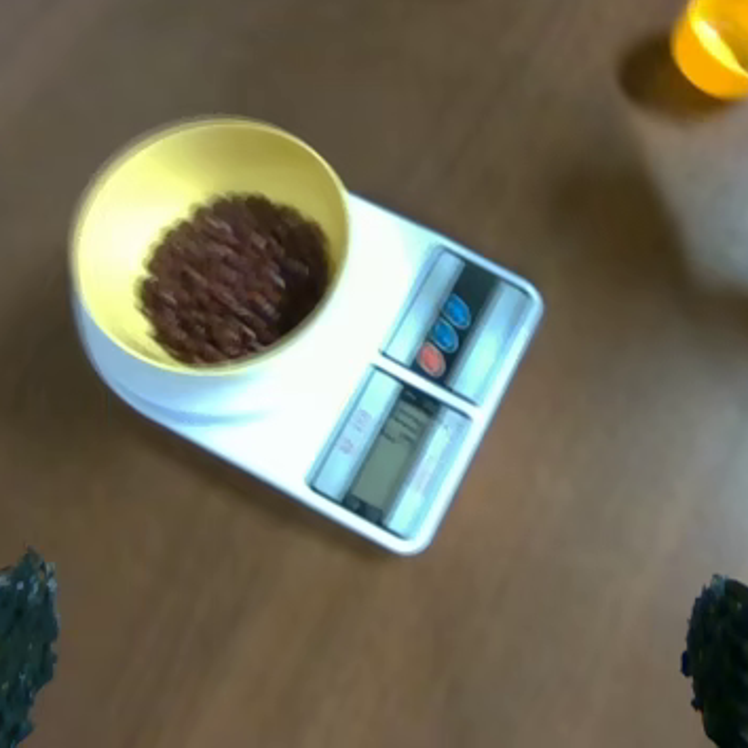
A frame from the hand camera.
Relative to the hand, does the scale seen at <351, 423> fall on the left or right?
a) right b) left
b)

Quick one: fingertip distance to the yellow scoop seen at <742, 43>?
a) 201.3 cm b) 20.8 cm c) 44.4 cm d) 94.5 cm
c)

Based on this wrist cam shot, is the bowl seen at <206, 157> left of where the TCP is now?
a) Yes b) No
a)

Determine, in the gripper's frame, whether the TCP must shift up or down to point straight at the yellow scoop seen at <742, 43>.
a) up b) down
a)

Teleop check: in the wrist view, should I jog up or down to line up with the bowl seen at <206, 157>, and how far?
2.0 cm up

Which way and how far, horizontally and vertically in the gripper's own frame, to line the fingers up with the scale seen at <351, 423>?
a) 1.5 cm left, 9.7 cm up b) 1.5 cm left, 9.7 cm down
b)

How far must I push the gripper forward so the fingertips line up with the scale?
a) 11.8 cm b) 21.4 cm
b)

